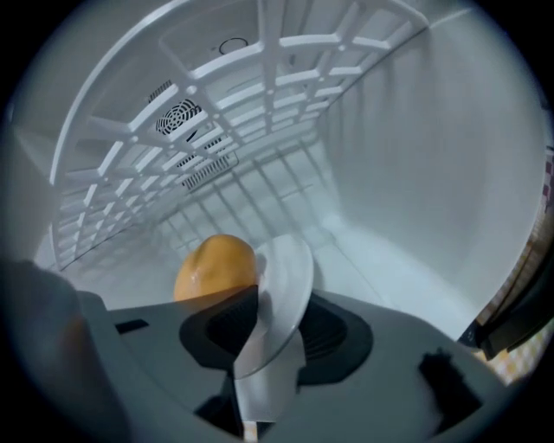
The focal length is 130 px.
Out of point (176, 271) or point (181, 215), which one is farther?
point (176, 271)

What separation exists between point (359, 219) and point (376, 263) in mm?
77

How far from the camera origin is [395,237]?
113 mm

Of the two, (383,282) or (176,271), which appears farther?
(176,271)

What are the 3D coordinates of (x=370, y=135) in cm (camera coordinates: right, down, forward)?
(8.2, -7.7, 9.0)

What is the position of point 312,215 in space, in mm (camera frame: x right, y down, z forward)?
(57, -11, 215)

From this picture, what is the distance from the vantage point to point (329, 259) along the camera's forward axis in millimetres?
163

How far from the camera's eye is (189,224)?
202mm

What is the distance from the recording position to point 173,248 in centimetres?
21.4

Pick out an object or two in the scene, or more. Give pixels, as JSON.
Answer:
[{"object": "bun", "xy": [215, 267]}]

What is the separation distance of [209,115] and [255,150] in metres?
0.12

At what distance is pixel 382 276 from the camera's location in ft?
0.34

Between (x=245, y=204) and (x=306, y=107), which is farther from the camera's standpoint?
(x=245, y=204)

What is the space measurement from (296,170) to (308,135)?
0.06 metres

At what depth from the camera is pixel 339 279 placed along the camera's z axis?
0.13 meters

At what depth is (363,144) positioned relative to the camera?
0.10 metres

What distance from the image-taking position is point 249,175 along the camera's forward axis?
187 mm

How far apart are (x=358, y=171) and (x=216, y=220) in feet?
0.71
